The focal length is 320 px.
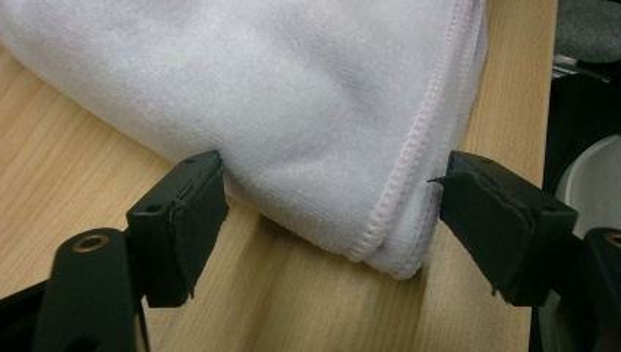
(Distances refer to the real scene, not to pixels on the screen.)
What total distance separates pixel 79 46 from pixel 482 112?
0.516 feet

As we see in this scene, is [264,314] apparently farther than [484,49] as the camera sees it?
No

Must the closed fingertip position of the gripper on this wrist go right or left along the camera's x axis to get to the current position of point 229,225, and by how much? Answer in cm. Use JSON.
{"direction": "left", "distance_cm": 4.1}

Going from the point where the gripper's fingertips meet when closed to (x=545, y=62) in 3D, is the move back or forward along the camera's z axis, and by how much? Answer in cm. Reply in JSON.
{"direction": "forward", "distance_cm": 4.3}

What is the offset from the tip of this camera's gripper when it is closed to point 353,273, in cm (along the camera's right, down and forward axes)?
(0.6, 3.0, 0.6)

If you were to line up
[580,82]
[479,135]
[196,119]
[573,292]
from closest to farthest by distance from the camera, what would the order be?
[573,292] < [196,119] < [479,135] < [580,82]

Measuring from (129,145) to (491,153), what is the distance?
15.4 centimetres

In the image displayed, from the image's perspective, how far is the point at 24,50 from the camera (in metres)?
0.113

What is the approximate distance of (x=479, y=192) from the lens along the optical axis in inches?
3.15

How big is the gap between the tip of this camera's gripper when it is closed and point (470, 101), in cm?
7.7

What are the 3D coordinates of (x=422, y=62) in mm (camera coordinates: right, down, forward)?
(37, -37, 104)

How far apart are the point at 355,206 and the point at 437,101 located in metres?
0.044

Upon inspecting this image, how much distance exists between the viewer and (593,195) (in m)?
0.160

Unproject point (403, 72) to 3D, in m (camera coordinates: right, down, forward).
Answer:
(0.030, -0.033, 0.102)

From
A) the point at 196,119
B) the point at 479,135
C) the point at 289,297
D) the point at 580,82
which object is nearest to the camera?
the point at 196,119

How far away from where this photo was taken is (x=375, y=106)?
99mm

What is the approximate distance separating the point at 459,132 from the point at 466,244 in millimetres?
53

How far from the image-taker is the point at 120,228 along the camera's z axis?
120 millimetres

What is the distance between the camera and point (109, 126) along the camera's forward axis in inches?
5.51

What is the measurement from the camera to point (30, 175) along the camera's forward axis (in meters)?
0.128

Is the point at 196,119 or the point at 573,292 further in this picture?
the point at 196,119

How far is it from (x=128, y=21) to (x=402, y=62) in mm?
91

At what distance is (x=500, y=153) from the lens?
0.436ft

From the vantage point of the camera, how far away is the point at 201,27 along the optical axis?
113 millimetres

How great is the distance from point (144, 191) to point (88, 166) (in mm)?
29

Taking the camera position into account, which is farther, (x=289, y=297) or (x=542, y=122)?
(x=542, y=122)

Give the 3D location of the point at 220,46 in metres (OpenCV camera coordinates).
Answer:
(-0.030, -0.043, 0.105)
